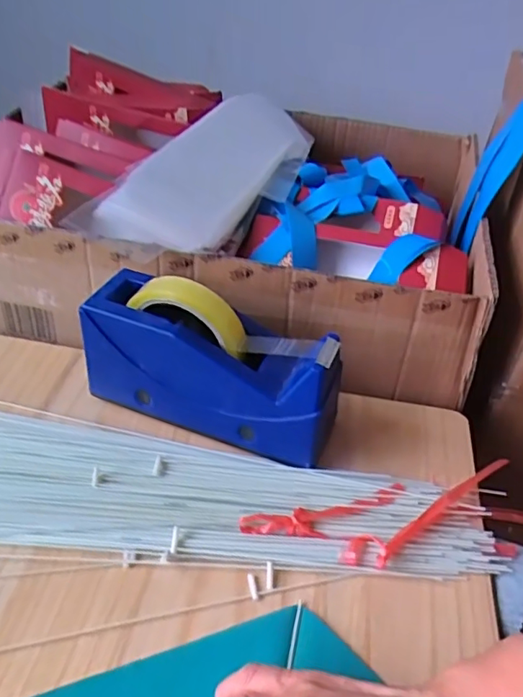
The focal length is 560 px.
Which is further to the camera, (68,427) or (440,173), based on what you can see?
(440,173)

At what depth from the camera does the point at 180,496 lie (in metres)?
0.404

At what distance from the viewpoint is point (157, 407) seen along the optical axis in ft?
1.480

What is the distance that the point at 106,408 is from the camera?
1.566 feet

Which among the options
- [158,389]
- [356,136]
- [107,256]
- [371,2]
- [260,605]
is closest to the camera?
[260,605]

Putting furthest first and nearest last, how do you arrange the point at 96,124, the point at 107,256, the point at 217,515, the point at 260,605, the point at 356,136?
the point at 356,136, the point at 96,124, the point at 107,256, the point at 217,515, the point at 260,605

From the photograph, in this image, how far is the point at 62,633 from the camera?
1.098ft

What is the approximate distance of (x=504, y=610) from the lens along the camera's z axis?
1.197ft

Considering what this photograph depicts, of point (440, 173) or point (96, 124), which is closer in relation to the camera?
point (96, 124)

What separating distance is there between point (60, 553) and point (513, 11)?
669 mm

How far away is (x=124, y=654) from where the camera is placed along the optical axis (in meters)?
0.327

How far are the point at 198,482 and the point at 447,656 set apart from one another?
0.648ft

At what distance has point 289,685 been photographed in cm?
27.3

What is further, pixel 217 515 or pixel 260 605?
pixel 217 515

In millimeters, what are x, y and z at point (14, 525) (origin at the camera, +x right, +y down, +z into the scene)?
(-169, 121, 381)

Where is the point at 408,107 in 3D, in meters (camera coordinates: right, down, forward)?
(0.224, -0.366, 0.845)

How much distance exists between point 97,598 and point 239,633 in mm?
93

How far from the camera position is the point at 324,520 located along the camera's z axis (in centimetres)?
39.2

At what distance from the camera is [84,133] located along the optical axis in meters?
0.602

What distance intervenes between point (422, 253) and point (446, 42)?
306 millimetres

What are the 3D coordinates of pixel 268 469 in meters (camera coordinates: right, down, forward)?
(0.005, 0.092, 0.427)

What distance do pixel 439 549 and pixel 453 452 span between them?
0.101m

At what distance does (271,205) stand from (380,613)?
372 millimetres
